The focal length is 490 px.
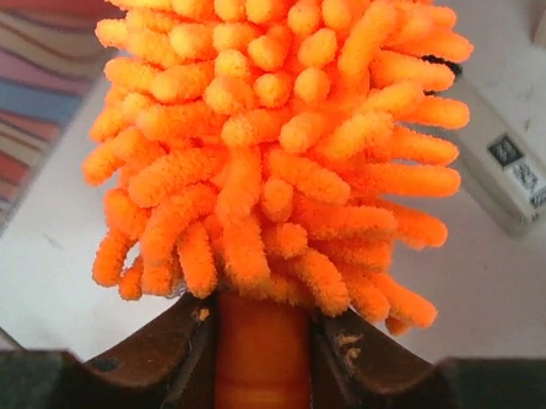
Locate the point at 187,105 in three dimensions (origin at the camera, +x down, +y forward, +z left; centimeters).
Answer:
(-2.2, 11.1, 1.9)

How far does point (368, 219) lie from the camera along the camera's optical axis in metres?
0.109

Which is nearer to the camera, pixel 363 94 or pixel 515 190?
pixel 363 94

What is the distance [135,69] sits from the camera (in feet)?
0.380

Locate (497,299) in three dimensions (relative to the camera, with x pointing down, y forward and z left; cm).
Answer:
(5.3, 26.7, -12.5)

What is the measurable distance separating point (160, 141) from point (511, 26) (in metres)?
0.284

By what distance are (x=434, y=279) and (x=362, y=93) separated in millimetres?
195

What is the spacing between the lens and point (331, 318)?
0.333 feet

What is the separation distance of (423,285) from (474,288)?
27mm

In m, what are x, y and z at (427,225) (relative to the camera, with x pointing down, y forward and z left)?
(0.005, 0.120, -0.038)

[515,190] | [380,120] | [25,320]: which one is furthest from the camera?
[25,320]

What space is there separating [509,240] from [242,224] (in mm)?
220

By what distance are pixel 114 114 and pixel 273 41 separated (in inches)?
1.68

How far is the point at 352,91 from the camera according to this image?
111 mm

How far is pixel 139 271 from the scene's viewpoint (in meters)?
0.116

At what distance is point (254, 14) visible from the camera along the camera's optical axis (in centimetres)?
10.8

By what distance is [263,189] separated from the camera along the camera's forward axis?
0.107 meters

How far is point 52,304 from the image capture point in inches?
13.74

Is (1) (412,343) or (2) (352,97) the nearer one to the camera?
(2) (352,97)

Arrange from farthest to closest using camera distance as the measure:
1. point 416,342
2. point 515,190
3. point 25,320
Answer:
point 25,320, point 416,342, point 515,190

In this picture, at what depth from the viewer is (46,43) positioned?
0.412 meters

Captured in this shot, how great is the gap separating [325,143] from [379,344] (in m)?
0.045

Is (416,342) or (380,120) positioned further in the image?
(416,342)
